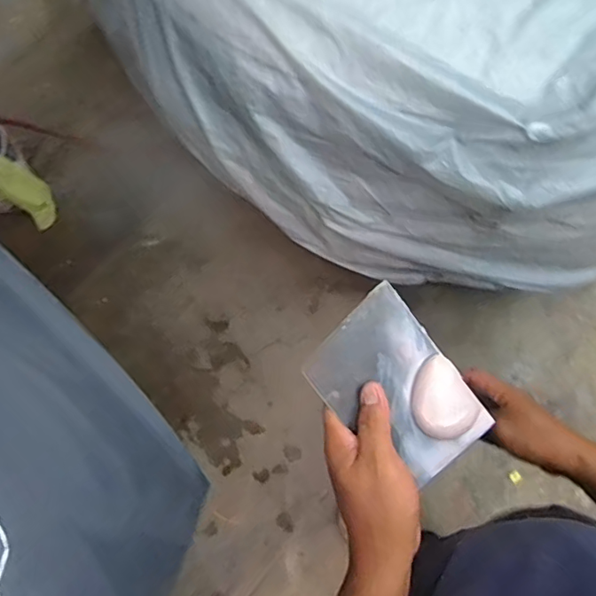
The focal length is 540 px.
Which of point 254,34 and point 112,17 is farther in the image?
point 112,17

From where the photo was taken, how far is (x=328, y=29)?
0.982m

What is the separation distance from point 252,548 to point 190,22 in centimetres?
132.3

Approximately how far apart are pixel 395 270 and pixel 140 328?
2.739 feet

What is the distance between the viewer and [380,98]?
3.245 feet

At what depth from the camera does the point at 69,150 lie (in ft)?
6.553

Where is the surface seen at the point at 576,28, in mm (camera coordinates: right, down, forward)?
(472, -456, 911)

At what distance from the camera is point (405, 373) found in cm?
42.1

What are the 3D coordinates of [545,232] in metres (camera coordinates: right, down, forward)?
(0.508, -0.134, 1.107)

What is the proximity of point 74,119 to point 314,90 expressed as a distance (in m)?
1.371

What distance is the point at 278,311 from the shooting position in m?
1.690

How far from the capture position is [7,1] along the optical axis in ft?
6.652

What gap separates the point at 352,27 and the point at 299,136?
9.54 inches

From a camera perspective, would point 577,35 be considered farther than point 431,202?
No

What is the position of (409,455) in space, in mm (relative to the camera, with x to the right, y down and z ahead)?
(85, 121, 413)

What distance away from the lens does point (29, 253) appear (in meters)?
1.842

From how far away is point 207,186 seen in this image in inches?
73.98

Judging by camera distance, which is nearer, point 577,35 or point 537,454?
point 537,454

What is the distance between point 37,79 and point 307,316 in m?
1.460

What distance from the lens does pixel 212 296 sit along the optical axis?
1.737 metres

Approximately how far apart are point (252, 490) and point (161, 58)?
3.789 feet

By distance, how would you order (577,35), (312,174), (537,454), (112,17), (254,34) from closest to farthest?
1. (537,454)
2. (577,35)
3. (254,34)
4. (312,174)
5. (112,17)

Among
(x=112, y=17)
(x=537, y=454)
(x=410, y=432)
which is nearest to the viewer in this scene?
(x=410, y=432)
